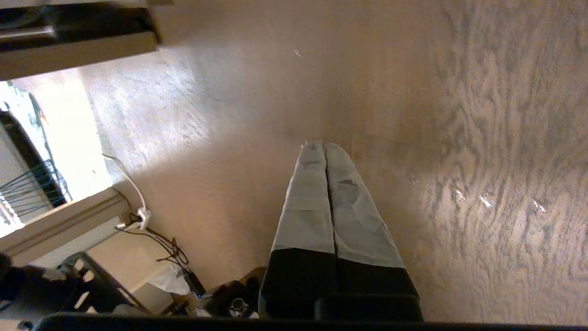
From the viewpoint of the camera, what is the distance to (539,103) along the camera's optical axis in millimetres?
324

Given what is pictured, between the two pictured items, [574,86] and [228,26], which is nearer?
[574,86]

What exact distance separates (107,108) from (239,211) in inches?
29.14

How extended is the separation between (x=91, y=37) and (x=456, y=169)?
2.357 ft

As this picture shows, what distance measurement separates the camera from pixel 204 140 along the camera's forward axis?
31.86 inches

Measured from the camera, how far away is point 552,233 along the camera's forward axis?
0.37 meters

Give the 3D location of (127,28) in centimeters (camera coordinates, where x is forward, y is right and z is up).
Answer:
(64.5, -37.0, 30.3)

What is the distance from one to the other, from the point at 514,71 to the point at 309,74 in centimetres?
28.2

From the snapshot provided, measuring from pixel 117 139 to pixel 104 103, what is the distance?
0.16m

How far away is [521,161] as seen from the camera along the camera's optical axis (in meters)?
0.36

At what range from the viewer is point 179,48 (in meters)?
0.69

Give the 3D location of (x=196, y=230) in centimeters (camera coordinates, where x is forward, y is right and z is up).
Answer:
(111.9, -37.4, -24.2)

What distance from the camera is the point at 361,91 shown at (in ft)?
1.47

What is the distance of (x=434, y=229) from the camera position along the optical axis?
18.68 inches

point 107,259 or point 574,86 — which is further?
point 107,259

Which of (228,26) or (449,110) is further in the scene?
(228,26)

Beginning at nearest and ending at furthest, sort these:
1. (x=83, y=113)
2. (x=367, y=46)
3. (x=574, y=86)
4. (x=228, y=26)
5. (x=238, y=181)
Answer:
(x=574, y=86) < (x=367, y=46) < (x=228, y=26) < (x=238, y=181) < (x=83, y=113)

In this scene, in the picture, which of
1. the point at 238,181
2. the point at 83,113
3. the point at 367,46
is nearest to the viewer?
the point at 367,46

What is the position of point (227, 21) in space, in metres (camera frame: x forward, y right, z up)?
(0.559, -0.129, 0.274)

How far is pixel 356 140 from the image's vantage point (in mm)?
493

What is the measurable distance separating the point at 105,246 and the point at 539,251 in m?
1.73

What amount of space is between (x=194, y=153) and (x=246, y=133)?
286mm

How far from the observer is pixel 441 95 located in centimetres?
38.2
